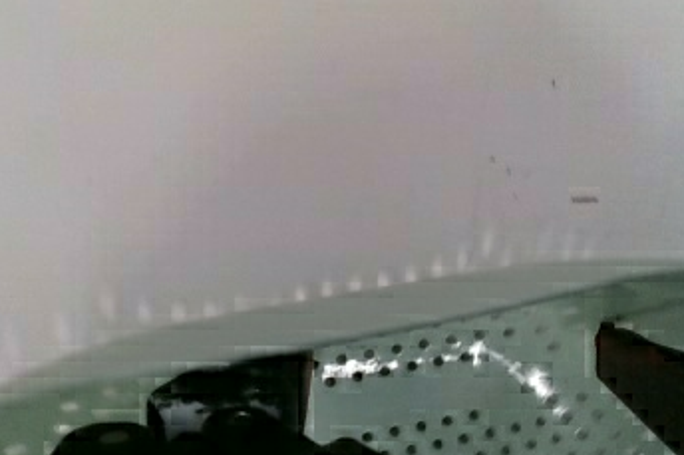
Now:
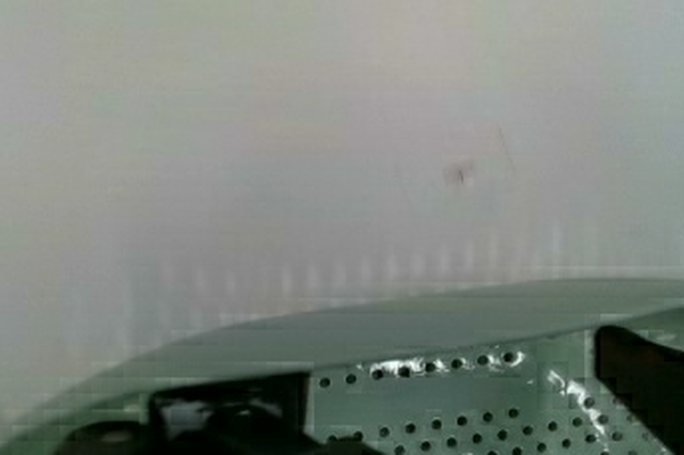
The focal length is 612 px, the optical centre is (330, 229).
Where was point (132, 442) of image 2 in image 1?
on the gripper
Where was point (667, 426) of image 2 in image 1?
on the gripper
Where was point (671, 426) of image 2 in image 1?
on the gripper
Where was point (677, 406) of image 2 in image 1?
on the gripper
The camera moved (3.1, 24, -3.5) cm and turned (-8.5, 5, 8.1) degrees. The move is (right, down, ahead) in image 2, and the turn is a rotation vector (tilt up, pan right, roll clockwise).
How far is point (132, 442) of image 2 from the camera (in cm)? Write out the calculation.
Match in image 1: it moves with the camera, so can't triangulate
Estimated depth ≈ 9.5 cm
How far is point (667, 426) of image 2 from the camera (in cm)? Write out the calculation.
Match in image 1: it moves with the camera, so can't triangulate
Estimated depth ≈ 13.7 cm
